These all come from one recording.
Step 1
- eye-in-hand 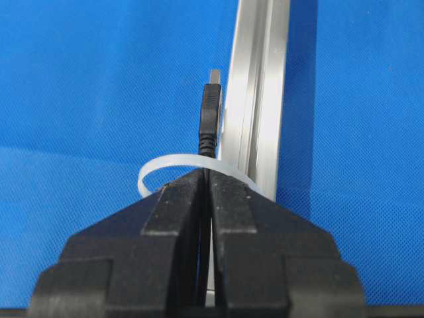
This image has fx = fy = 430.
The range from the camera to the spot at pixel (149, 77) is 262 millimeters.
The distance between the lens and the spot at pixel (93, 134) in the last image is 244 millimeters.
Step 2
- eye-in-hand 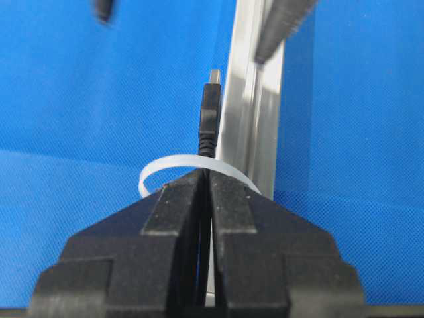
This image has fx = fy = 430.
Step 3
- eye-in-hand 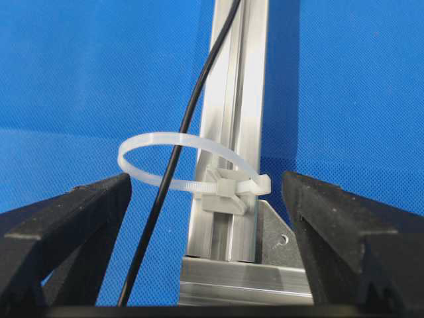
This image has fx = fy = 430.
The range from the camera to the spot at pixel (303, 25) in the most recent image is 271 millimeters.
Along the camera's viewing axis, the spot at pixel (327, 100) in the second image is 261 millimeters out.
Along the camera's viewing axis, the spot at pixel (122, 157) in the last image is 167 millimeters out.
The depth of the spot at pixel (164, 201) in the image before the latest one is 114 millimeters.
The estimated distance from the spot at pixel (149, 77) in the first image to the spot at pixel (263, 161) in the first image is 97 millimeters.
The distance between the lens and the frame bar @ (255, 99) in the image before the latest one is 229 millimeters.
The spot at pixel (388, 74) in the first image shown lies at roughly 268 millimeters from the camera.
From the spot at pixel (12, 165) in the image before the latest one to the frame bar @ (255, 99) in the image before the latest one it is 137 millimeters.
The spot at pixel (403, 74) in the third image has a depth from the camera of 257 millimeters.
